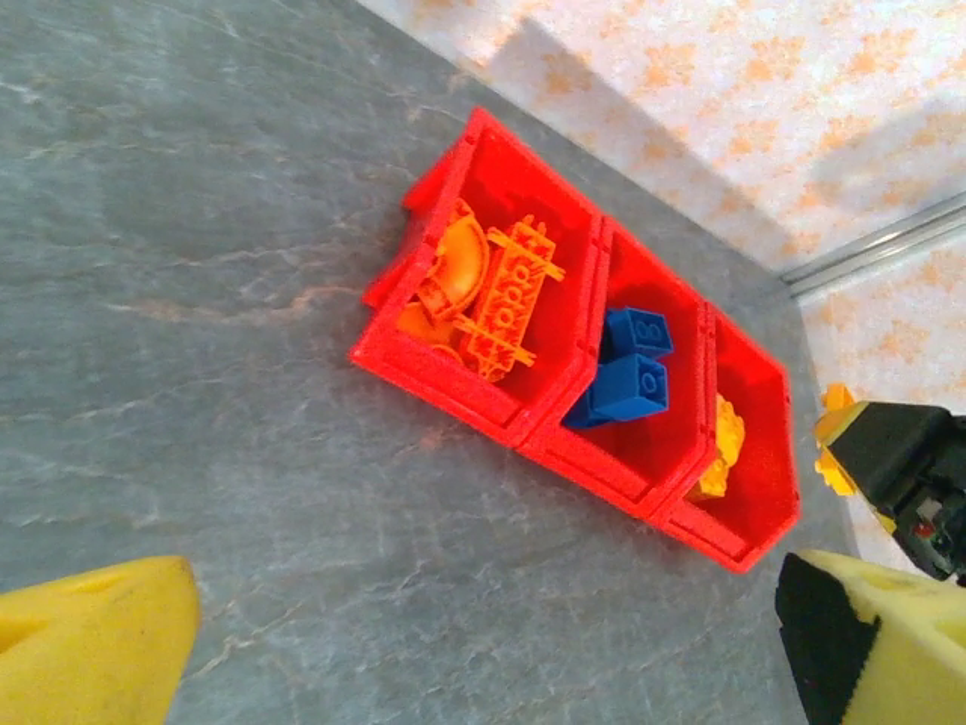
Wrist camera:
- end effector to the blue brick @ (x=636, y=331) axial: 340 mm
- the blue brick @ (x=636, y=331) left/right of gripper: right
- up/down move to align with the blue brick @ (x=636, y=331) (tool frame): down 99 mm
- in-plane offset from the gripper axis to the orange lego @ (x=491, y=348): right 4 mm, down 79 mm
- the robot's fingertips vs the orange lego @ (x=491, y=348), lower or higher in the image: lower
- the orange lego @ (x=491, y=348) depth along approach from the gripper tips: 266 mm
